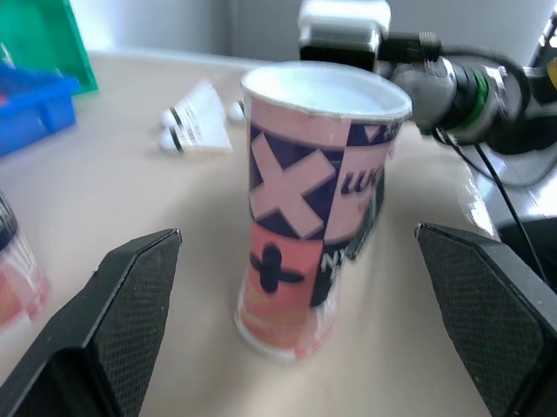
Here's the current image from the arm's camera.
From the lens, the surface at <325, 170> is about 5 inches away.
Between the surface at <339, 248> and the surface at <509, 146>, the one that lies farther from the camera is the surface at <509, 146>.
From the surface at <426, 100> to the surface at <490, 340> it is 10 inches.
